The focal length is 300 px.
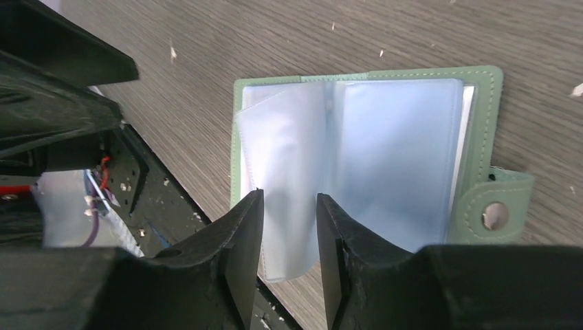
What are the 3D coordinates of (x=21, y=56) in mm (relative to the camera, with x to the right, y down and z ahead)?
(-154, -62, 168)

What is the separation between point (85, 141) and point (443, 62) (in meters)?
0.353

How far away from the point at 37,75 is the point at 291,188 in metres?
0.124

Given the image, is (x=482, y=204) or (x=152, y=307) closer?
(x=152, y=307)

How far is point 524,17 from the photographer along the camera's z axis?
117 mm

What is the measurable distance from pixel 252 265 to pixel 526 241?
0.113 meters

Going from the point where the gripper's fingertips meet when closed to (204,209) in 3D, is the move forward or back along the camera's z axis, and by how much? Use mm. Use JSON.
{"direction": "forward", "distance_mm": 107}

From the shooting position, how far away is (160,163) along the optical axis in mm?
299

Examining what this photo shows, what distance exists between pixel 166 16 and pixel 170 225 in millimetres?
196

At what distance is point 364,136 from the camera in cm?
15.5

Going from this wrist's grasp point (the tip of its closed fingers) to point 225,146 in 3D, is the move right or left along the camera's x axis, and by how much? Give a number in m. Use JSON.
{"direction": "left", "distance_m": 0.050}

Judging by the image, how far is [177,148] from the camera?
27.4cm

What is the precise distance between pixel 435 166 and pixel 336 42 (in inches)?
3.43

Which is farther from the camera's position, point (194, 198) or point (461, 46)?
point (194, 198)

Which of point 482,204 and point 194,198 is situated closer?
point 482,204

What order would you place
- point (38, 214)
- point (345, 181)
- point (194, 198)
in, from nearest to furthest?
point (345, 181) → point (194, 198) → point (38, 214)

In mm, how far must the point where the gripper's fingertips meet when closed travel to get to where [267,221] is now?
17

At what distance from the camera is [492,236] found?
0.416ft

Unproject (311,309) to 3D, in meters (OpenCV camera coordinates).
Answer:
(0.012, 0.093, 0.193)

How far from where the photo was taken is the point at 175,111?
0.892 feet

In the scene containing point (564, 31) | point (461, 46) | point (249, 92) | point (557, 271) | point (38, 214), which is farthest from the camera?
point (38, 214)

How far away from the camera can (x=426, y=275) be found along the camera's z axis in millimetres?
35

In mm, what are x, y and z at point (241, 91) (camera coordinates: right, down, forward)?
(-37, -54, 215)

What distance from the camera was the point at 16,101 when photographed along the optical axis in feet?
0.428

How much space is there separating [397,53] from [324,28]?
4.8 centimetres

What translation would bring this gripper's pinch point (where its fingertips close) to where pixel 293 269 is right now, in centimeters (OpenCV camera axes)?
(0.3, 3.8, 0.9)

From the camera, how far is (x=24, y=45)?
0.165 m
